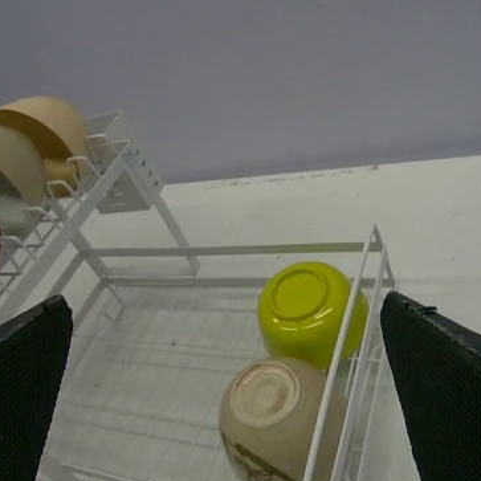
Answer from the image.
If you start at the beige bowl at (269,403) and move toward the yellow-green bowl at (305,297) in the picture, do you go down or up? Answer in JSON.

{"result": "up"}

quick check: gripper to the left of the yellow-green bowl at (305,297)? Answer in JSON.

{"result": true}

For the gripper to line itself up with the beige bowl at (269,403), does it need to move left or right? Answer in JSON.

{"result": "right"}

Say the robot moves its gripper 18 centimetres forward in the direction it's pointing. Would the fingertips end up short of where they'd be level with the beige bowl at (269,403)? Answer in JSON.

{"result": false}

